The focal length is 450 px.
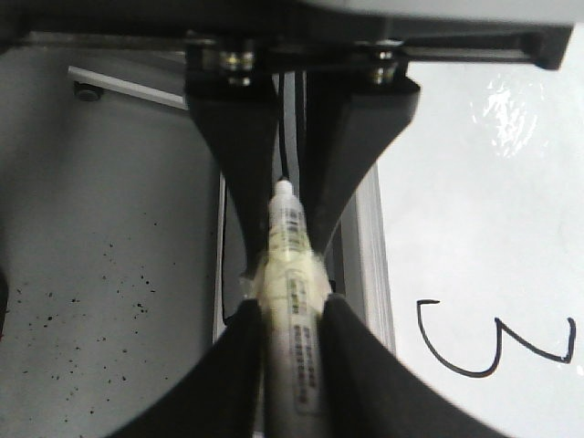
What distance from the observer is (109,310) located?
3.220 ft

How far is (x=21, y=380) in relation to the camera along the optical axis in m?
0.865

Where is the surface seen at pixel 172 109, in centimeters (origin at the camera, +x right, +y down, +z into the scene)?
(-33.7, -27.5, 123.0)

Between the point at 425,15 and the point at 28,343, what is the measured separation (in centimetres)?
102.8

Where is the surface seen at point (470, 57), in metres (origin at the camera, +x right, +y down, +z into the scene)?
(0.046, -0.040, 0.118)

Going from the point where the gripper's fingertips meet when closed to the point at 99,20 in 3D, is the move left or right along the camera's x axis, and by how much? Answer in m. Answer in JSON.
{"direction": "left", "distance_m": 0.044}

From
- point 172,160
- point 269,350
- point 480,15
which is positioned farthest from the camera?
point 172,160

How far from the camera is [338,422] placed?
0.085m

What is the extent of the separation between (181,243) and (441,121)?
87.7 centimetres

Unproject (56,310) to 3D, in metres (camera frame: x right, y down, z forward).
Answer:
(-0.498, 0.210, 0.936)

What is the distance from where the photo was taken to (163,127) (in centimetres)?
120.1

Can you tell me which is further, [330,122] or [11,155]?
[11,155]

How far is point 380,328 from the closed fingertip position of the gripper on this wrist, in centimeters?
21.1

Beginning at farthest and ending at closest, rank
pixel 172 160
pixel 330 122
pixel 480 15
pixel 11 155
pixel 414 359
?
pixel 172 160
pixel 11 155
pixel 414 359
pixel 330 122
pixel 480 15

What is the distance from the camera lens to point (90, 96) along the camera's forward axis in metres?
1.138

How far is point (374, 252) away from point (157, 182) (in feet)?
2.991

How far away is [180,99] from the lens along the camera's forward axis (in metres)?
1.195

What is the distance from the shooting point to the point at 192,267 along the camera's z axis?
3.611ft

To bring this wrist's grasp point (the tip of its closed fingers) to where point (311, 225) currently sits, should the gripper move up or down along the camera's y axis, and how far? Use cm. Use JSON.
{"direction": "up", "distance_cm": 2.6}

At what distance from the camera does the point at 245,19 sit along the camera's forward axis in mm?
94

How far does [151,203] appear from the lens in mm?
1117

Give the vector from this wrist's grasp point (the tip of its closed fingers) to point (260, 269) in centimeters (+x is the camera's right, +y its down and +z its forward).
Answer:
(-1.1, -1.3, 1.9)

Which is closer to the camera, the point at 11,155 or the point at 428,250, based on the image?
the point at 428,250

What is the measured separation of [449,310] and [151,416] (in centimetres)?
26.3

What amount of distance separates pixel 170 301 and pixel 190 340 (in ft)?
0.335

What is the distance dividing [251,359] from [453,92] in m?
0.311

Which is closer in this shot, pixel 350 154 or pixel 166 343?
pixel 350 154
